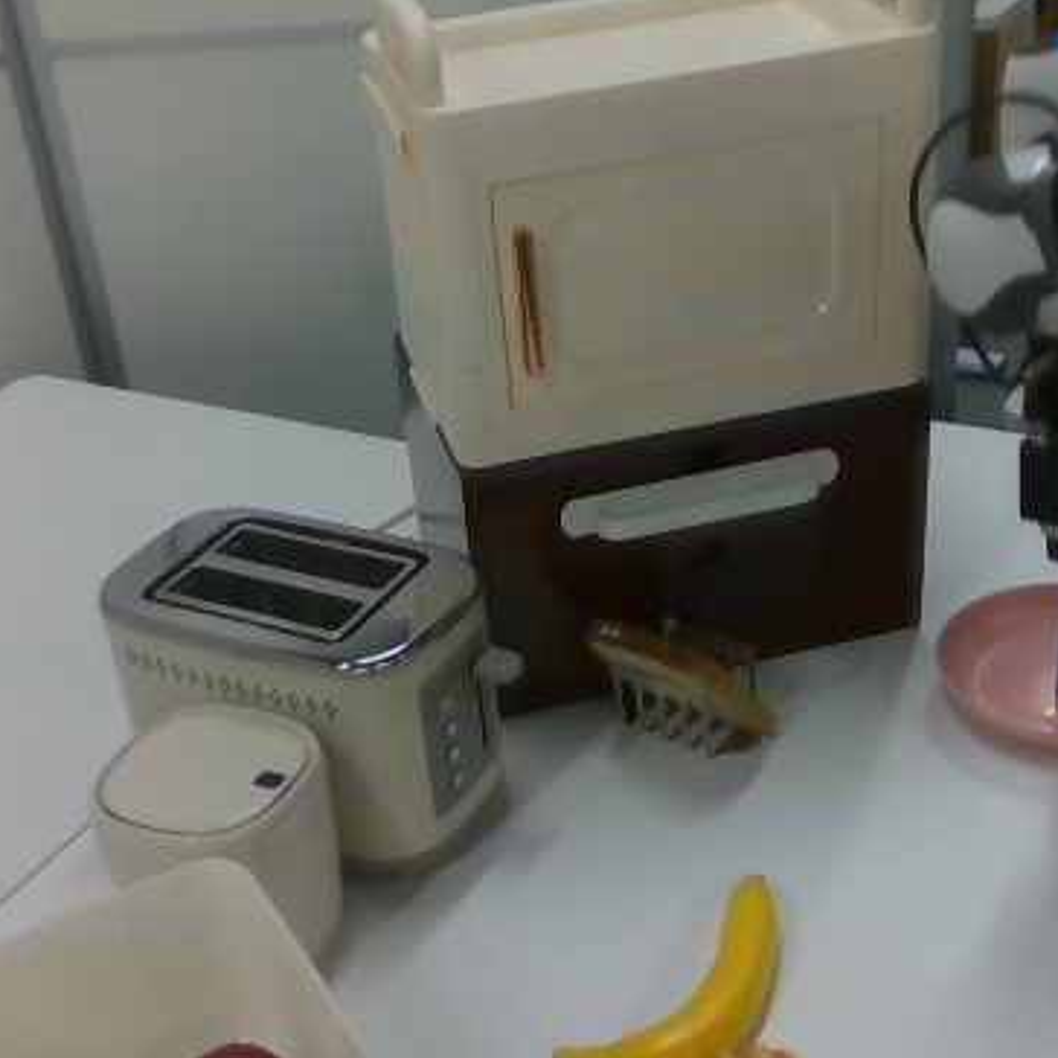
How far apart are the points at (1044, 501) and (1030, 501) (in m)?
0.022
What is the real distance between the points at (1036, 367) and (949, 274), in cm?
18.4
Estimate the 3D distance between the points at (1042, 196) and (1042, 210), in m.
0.007
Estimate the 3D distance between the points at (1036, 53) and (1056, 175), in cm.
17.7
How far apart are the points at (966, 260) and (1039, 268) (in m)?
0.059
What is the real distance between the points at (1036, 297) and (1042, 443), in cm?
19.6
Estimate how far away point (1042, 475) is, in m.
1.156
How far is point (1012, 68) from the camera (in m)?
1.054
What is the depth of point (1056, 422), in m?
1.164
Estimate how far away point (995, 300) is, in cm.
98.5
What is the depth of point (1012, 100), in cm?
106.1
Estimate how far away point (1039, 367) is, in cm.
115.6
